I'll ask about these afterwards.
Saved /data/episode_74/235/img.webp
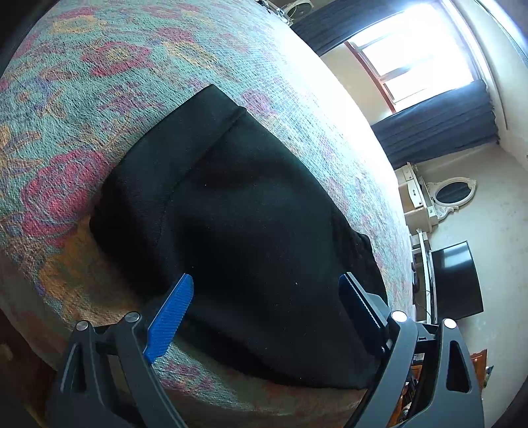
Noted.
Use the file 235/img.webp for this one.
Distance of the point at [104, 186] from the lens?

7.7 cm

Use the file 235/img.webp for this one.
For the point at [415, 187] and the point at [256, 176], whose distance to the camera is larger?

the point at [415, 187]

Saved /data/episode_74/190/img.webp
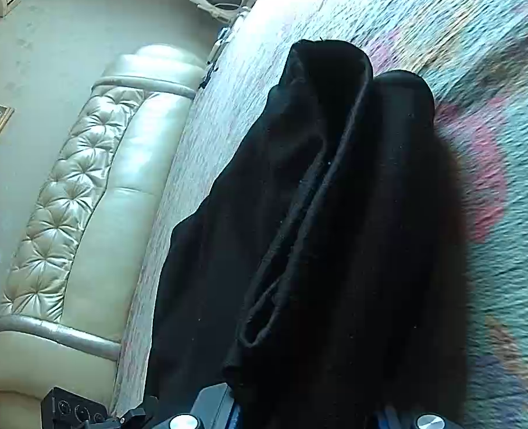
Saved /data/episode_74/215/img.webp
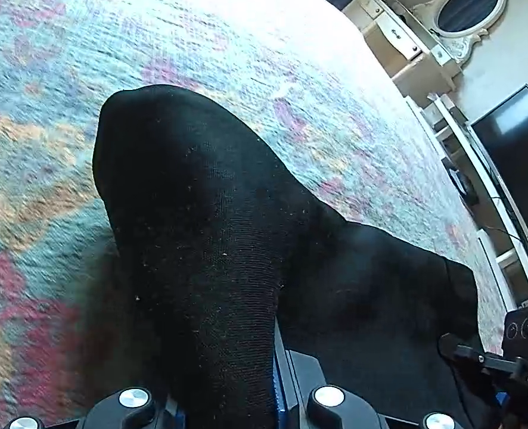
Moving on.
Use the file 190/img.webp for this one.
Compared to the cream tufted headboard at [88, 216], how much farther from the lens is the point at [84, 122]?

23.6 cm

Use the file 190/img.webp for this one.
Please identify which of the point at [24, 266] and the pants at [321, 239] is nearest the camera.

the pants at [321, 239]

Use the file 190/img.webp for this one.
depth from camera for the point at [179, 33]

248.9 cm

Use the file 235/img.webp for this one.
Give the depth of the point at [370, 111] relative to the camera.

251.8 cm

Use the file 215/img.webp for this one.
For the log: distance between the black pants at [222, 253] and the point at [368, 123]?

56.6 cm

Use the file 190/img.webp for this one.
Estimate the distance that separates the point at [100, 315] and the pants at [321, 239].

136.2 cm

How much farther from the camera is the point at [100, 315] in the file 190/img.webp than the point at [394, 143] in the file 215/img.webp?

56.9 cm

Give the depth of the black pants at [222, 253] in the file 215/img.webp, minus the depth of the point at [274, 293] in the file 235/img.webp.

-4.2 cm

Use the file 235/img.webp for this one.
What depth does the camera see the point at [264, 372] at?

12.6 cm

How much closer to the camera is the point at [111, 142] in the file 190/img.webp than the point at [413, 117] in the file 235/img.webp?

49.6 cm

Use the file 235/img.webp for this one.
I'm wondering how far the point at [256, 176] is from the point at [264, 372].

15.9 cm

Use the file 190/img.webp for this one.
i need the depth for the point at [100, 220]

143.9 cm

